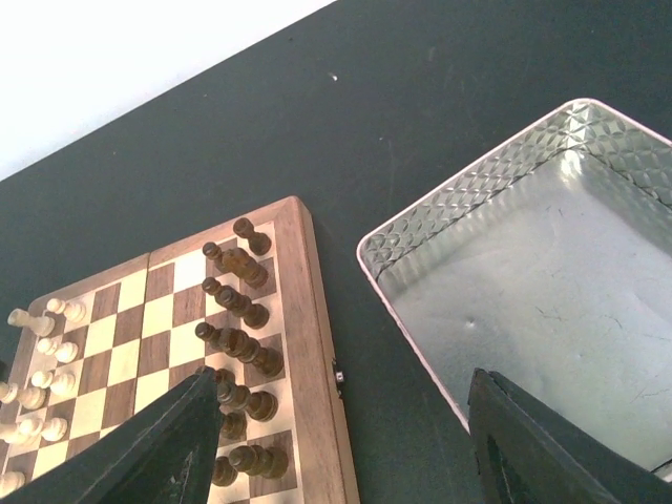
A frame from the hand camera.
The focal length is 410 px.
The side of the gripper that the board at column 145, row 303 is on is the left.
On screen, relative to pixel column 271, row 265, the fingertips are lower.
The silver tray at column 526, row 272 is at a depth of 25 cm.
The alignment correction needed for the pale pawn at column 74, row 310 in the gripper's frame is 23 cm left and 12 cm down.
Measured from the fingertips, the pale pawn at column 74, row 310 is 34 cm away.
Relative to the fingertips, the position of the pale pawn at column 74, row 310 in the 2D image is higher.
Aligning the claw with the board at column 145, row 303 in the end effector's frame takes 16 cm left and 11 cm down.
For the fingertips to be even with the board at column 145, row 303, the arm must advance 20 cm.
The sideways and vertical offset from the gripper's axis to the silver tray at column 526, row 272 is 12 cm right and 5 cm down.
